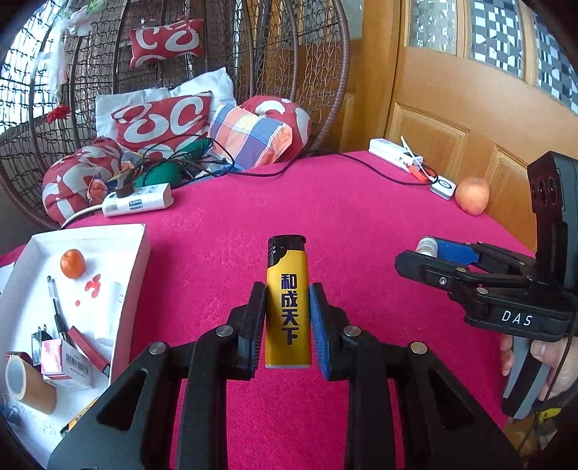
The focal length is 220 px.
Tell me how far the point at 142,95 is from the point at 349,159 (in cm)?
82.6

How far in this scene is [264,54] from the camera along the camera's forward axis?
26.22 inches

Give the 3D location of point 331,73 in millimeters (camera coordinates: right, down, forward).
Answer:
(131, -468, 505)

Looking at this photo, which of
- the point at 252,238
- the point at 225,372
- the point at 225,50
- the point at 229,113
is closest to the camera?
the point at 225,372

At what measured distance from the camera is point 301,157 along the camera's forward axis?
0.503 meters

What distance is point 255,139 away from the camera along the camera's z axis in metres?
0.470

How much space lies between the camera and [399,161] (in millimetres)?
506

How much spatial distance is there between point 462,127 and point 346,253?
1.563ft

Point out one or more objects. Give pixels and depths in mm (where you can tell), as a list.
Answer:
- pink tablecloth [361,224]: 324 mm
- tape roll [29,386]
- power strip [138,200]: 297 mm
- pen [56,307]
- white puck [443,187]: 419 mm
- open white box [89,235]

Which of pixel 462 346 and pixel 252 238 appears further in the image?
pixel 252 238

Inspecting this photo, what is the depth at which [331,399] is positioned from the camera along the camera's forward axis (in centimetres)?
14.4

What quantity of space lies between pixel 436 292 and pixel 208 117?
2.760 feet

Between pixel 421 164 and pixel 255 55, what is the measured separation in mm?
733

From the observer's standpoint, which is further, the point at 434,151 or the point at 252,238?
the point at 434,151

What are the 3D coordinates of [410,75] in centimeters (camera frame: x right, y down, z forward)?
(35.1, -45.5, 42.9)

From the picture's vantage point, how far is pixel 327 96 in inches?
20.86

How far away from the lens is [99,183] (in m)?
0.336

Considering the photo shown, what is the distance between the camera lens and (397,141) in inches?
22.26
